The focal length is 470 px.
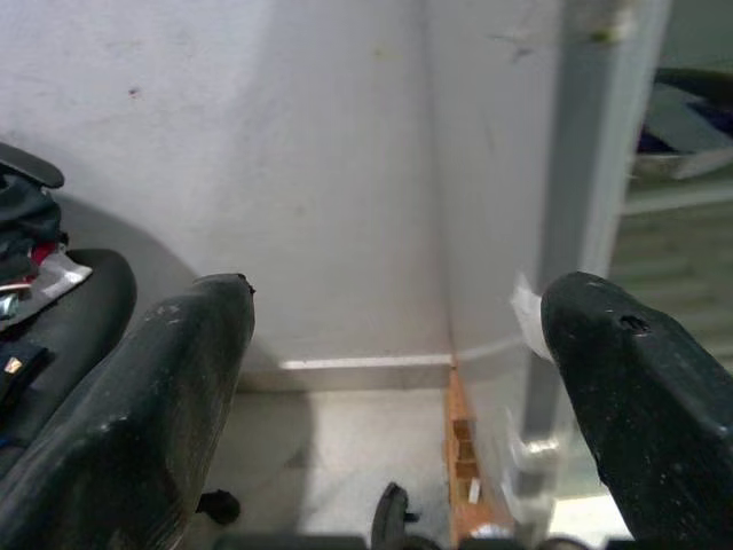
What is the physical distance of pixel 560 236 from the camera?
202mm

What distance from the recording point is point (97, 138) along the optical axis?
678mm

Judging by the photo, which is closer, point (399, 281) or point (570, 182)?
point (570, 182)

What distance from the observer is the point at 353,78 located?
59.6 cm

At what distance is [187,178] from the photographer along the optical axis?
2.337ft

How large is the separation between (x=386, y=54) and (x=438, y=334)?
19.88 inches

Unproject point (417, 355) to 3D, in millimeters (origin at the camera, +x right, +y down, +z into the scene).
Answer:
(96, 157, 923)

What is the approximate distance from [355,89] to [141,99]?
0.301 metres

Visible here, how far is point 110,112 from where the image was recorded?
2.144 feet

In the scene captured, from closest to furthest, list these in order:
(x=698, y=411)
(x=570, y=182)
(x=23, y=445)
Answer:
(x=698, y=411)
(x=570, y=182)
(x=23, y=445)

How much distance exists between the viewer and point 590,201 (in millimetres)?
183

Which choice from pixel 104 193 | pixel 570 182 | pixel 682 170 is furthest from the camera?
pixel 104 193

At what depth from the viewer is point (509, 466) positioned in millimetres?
369

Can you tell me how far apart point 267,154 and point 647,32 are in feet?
1.959

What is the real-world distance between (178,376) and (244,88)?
63.2 centimetres

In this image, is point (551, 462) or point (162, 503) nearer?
point (162, 503)

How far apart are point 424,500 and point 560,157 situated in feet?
2.559

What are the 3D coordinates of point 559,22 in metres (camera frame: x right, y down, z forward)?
(0.067, -0.090, 0.162)

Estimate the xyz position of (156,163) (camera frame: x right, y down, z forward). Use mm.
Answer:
(-323, -173, 700)

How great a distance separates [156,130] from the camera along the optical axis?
0.666 meters

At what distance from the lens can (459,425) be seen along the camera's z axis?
0.752 m

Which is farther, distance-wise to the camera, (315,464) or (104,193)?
(315,464)

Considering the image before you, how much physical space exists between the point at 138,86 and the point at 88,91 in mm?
73
